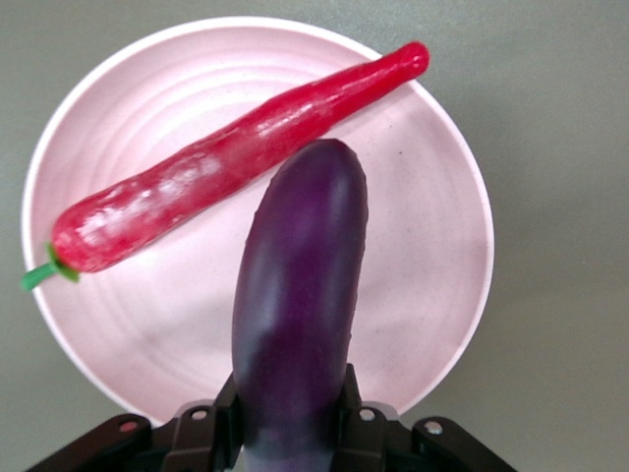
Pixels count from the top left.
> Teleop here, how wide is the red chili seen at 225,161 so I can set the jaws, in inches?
0.9 in
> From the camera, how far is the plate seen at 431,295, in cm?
17.7 cm
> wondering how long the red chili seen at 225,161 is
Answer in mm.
173 mm
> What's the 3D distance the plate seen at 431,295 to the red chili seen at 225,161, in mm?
109 mm
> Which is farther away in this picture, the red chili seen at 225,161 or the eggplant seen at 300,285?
the red chili
